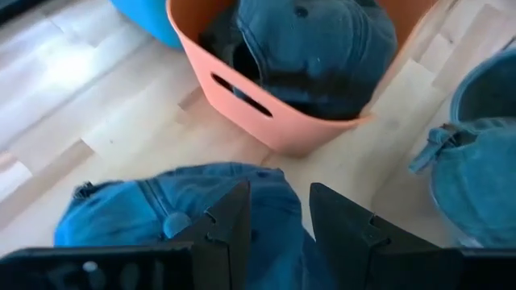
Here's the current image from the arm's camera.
Placing cropped thumbnails of the blue denim hat at (161,210) and the dark hat at (314,48) side by side in their original left-to-right order, which would be at the left end, the blue denim hat at (161,210) or the dark hat at (314,48)?
A: the blue denim hat
B: the dark hat
=> A
In a left-right mirrored copy of this photo, which side shows the top button at (174,225), right or left?
A: right
B: left
=> A
Listing them left to right as the camera sees them, which should I name first, the blue denim hat at (161,210) or the dark hat at (314,48)?
A: the blue denim hat
B: the dark hat
=> A
